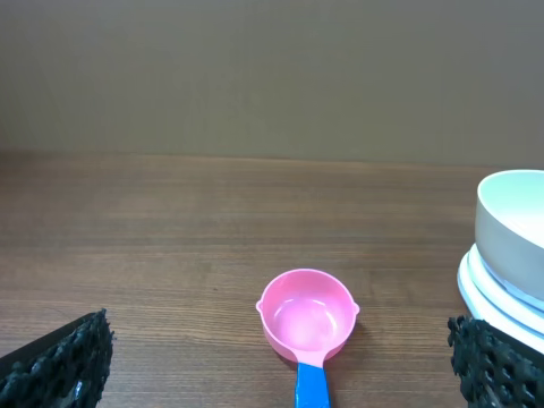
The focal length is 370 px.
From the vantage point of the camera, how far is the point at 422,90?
21.76 inches

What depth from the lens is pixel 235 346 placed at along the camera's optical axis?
0.969ft

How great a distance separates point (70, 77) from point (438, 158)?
0.604 meters

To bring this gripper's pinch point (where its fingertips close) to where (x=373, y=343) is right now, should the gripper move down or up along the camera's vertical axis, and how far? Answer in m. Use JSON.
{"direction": "down", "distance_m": 0.080}

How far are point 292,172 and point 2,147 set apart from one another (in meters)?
0.501

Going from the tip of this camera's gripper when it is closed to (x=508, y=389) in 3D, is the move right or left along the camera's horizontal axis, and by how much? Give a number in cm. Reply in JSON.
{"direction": "right", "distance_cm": 4.6}

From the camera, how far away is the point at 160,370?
10.90 inches

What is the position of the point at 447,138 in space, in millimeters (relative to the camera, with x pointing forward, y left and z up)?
(589, -288, 107)

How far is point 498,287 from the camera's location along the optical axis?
0.960ft

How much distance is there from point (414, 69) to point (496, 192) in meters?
0.281

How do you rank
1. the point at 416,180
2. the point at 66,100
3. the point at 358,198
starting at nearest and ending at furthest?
the point at 358,198 → the point at 416,180 → the point at 66,100

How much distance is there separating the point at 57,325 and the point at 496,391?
1.098ft

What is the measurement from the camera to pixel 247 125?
1.971 ft

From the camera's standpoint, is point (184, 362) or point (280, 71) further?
point (280, 71)

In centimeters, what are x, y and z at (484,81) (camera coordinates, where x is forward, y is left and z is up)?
(54.0, -32.3, 18.7)

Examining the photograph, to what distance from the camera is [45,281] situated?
0.362 meters

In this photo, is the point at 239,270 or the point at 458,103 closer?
the point at 239,270

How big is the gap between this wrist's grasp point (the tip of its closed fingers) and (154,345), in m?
0.236

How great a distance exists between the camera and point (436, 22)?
19.89 inches

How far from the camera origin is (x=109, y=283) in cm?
35.8

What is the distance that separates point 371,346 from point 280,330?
0.075 meters

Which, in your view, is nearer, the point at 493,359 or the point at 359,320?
the point at 493,359

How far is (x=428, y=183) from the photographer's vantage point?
0.548 m

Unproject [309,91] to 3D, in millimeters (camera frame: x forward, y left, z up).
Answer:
(567, -59, 175)

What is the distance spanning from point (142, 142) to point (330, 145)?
0.314 m

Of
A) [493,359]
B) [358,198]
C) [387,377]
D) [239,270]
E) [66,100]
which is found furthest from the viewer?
[66,100]

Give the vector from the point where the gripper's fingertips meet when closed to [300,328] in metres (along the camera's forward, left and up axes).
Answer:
(0.211, -0.021, -0.070)
